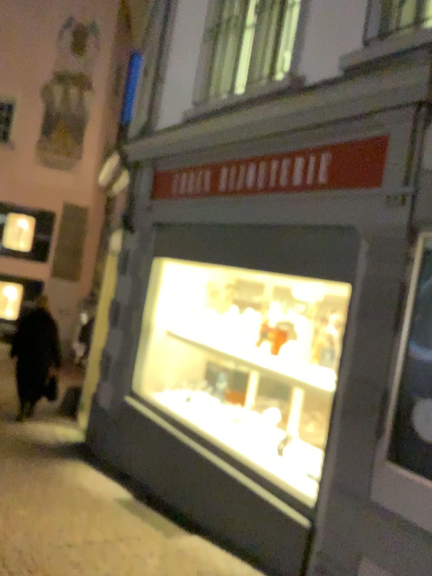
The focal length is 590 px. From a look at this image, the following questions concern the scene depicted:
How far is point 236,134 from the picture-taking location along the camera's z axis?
408 cm

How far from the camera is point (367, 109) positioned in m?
3.11

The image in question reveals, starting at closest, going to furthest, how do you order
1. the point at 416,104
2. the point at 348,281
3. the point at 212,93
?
the point at 416,104 < the point at 348,281 < the point at 212,93

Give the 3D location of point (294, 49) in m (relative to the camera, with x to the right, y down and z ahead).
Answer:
(0.52, -1.60, 3.91)

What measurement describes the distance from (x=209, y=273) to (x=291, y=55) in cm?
171

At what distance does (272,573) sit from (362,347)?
4.63ft

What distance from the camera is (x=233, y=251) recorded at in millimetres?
4358

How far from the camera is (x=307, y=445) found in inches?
165

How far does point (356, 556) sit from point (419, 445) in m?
0.66

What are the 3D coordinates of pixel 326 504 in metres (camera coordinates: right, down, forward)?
(0.58, 1.14, 3.13)

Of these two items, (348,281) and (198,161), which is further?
(198,161)

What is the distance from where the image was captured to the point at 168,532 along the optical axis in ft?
12.8

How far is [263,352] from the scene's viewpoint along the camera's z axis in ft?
16.1

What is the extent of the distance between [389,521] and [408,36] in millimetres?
2350

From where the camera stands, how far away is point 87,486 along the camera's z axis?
470 cm

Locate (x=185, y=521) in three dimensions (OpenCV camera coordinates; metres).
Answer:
(-0.22, 1.65, 4.20)

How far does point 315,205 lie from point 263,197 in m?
0.56

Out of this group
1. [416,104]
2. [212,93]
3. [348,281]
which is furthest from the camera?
[212,93]

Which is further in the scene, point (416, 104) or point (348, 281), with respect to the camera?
point (348, 281)

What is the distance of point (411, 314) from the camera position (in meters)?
2.88

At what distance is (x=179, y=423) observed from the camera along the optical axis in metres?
4.88

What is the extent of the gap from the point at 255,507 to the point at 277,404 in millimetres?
1087

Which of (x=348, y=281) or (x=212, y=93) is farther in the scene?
(x=212, y=93)
